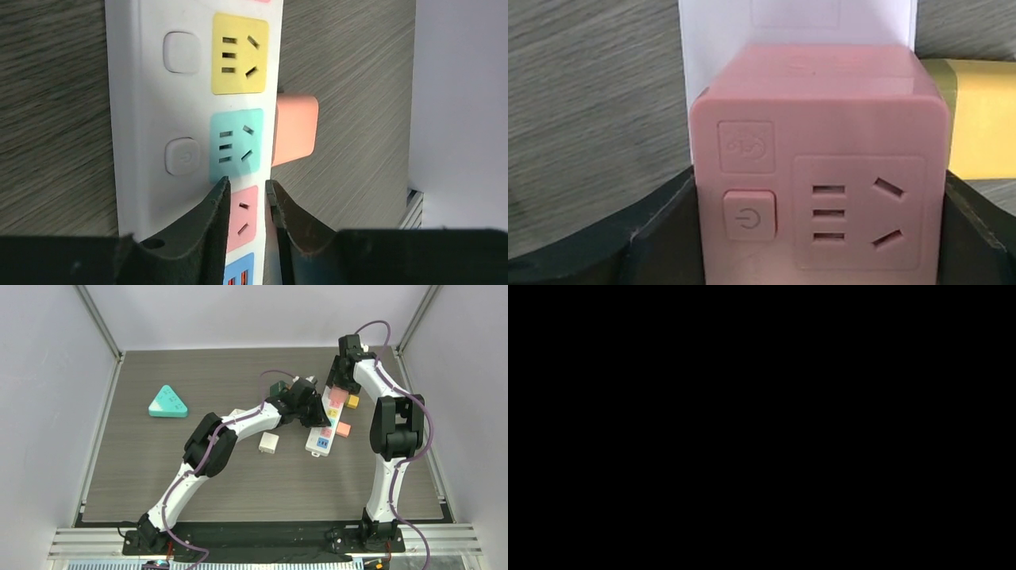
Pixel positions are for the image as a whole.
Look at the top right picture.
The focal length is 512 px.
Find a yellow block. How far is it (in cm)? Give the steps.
Position in the image: (995, 117)
Edge pixels: (983, 60), (983, 180)
Apparent size = 180 − 60 = 120 px
Actual size ≈ 4.3 cm
Distance = focal length × actual size ÷ apparent size = 512 × 4.3 ÷ 120 = 18.3 cm
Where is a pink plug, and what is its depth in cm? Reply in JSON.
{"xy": [822, 195], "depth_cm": 12.0}
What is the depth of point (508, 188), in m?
0.22
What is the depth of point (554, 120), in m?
0.21
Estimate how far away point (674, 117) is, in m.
0.21
